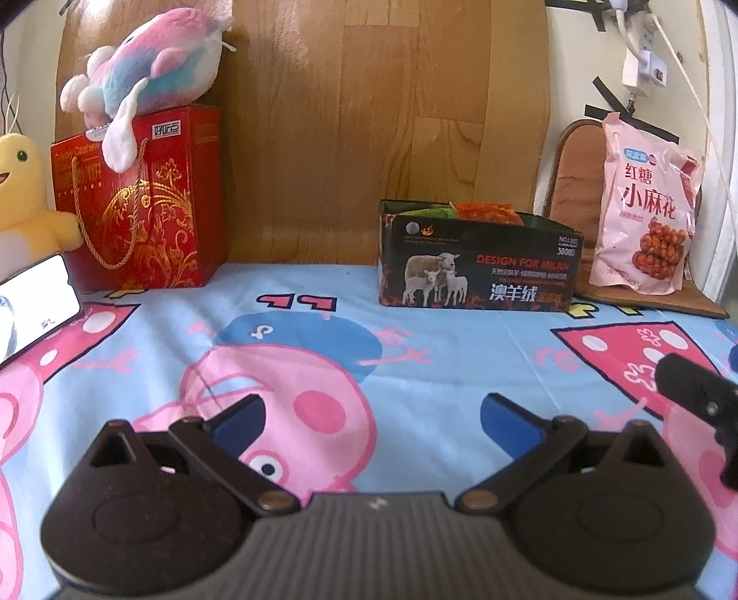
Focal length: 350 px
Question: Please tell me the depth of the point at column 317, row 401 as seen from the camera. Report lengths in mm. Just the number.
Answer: 194

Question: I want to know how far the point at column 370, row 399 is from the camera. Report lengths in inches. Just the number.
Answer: 7.8

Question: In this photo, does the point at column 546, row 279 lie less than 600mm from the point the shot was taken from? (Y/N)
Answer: Y

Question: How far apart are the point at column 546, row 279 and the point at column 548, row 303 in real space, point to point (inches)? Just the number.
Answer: 1.0

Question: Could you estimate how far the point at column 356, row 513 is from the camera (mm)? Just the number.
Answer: 55

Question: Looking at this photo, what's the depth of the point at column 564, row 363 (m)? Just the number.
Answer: 0.235

